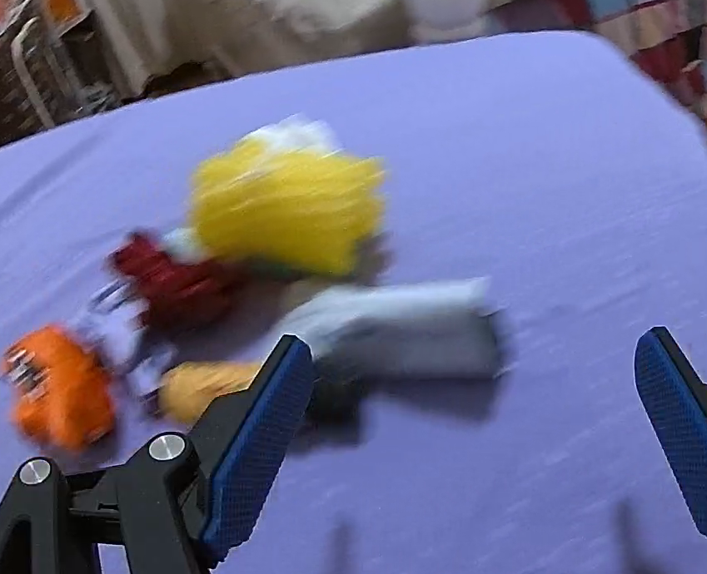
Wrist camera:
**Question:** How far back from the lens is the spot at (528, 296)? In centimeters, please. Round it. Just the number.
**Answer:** 18

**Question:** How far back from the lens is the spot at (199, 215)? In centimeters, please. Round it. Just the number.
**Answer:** 18

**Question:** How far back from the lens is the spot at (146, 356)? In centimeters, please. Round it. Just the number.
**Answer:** 20

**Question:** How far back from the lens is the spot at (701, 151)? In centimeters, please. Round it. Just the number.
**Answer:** 21

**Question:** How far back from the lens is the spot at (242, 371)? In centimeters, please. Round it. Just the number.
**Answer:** 17

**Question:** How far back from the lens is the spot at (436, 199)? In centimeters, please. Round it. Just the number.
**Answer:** 23

